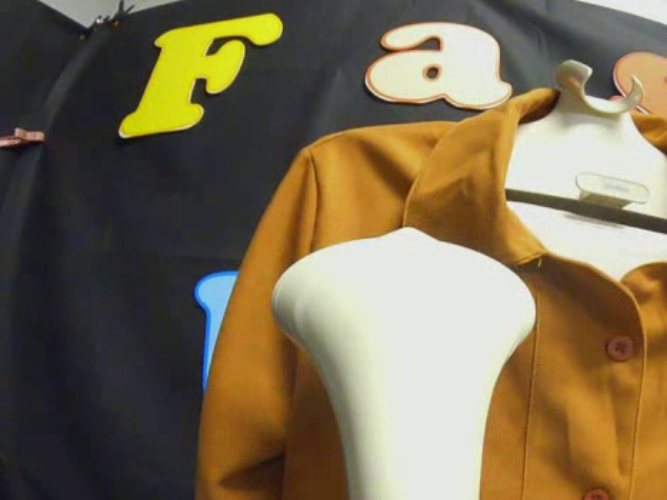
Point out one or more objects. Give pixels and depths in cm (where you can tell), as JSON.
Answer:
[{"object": "white garment steamer", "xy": [410, 440], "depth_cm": 10.2}, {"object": "orange-brown button-up shirt", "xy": [653, 412], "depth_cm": 19.2}, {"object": "white hanger", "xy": [587, 110]}]

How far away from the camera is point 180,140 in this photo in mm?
736

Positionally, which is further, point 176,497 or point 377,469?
point 176,497

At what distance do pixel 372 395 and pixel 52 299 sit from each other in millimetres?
791

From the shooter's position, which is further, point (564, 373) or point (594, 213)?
point (594, 213)

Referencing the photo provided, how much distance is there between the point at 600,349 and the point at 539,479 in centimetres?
8.6

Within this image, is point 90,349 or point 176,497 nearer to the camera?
point 176,497

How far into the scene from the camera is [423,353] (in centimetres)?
11.3

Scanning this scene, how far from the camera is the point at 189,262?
2.217 ft

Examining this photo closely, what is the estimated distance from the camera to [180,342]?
0.65 m

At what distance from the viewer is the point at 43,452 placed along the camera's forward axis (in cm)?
66.8

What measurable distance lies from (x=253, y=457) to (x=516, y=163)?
0.24 metres

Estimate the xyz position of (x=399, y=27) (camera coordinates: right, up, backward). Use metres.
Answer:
(0.088, 0.469, -0.748)

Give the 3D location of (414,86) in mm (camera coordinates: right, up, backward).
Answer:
(112, 307, -703)

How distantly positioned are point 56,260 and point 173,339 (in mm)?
306

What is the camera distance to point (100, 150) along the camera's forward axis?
2.513 ft

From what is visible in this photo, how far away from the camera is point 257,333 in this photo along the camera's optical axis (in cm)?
25.0

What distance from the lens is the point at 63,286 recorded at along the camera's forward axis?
0.72 metres
